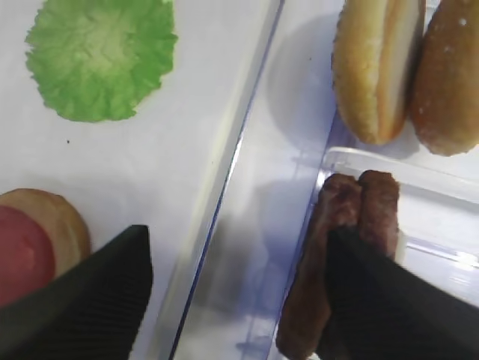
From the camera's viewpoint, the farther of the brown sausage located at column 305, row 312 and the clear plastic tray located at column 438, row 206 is the clear plastic tray.
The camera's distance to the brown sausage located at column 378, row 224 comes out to 5.4 inches.
